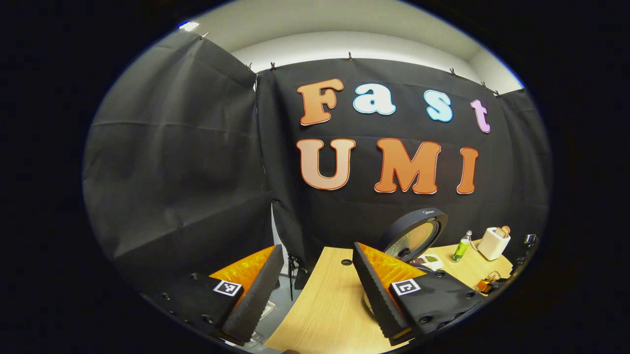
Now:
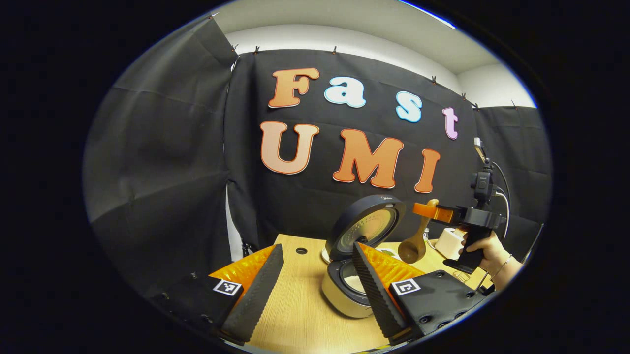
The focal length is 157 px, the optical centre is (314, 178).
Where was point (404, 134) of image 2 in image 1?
[439, 136]
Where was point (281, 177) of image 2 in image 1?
[324, 193]
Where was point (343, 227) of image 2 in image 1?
[389, 241]
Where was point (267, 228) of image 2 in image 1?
[312, 242]
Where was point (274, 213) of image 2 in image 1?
[319, 227]
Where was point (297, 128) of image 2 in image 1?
[333, 143]
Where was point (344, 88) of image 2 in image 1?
[372, 96]
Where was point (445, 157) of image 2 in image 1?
[483, 153]
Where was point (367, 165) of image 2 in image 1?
[408, 173]
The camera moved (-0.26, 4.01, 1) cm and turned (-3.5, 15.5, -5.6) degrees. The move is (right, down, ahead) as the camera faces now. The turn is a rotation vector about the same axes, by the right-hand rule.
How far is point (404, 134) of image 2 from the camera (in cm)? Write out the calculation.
Match in image 1: (439, 136)
Lens distortion: too large to triangulate
Estimated depth ≈ 76.7 cm
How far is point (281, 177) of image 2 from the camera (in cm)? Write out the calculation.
Match in image 1: (324, 193)
Lens distortion: small
With the camera's turn undone = (324, 193) rotated by (3.5, -15.5, 5.6) degrees = (280, 182)
Disparity in y = 182 − 177 = 5 px, too small to triangulate
Estimated depth ≈ 87.9 cm
